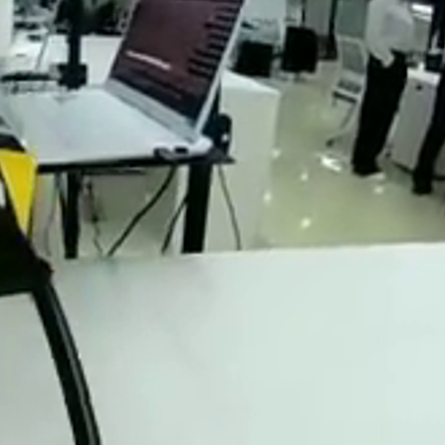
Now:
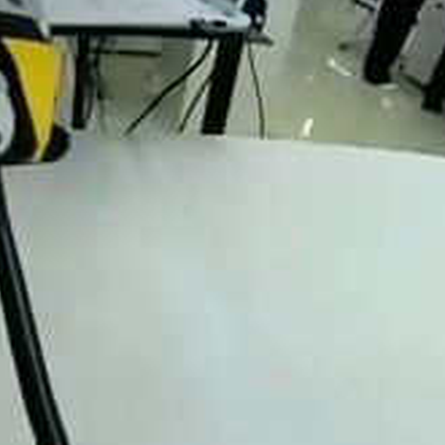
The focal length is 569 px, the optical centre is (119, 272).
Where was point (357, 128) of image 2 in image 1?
[348, 222]
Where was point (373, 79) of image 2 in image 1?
[362, 171]
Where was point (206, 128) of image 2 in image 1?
[186, 246]
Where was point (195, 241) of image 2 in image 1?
[171, 353]
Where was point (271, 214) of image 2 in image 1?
[244, 321]
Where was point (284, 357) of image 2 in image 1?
out of view
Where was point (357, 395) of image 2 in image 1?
out of view
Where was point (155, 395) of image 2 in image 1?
out of view
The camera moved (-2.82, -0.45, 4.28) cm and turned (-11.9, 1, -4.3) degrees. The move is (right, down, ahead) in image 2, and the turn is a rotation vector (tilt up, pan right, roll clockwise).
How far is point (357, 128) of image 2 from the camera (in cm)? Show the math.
Match in image 1: (348, 222)
Lens distortion: too large to triangulate
Depth: about 281.8 cm
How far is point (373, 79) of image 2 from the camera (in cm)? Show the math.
Match in image 1: (362, 171)
Lens distortion: too large to triangulate
Depth: about 358.5 cm
